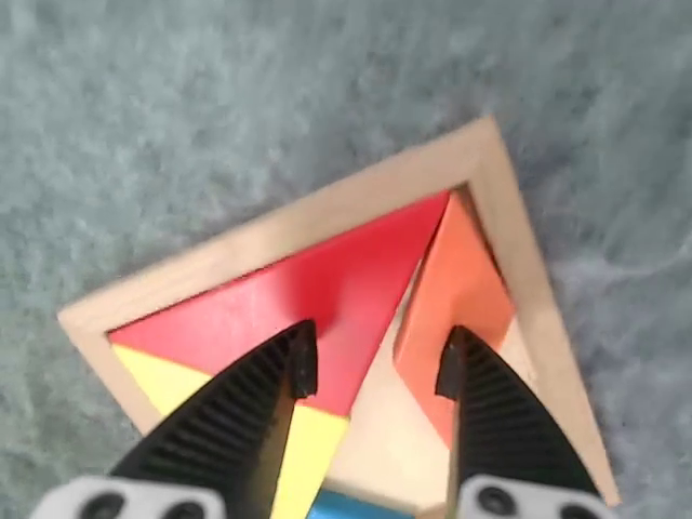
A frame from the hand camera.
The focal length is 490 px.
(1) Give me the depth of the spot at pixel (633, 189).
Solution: Approximately 11.6 cm
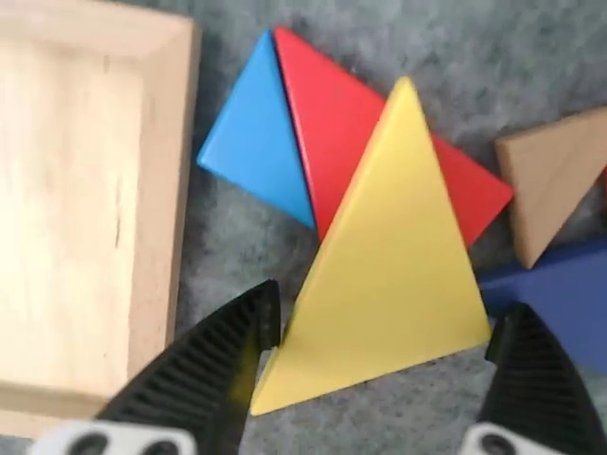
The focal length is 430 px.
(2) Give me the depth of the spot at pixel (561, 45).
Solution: Approximately 10.1 cm
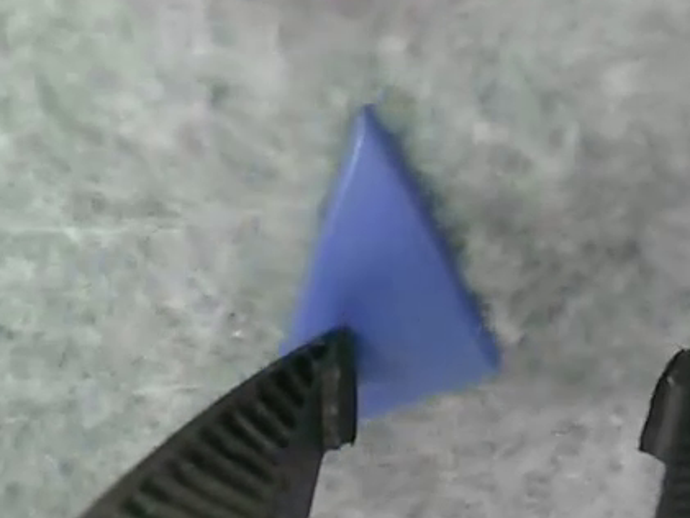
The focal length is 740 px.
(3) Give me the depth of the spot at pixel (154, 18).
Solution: Approximately 10.8 cm
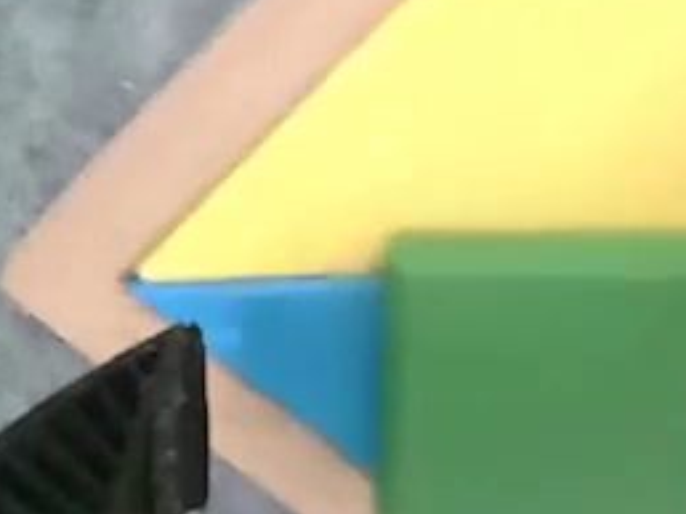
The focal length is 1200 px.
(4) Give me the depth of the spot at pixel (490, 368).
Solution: Approximately 12.9 cm
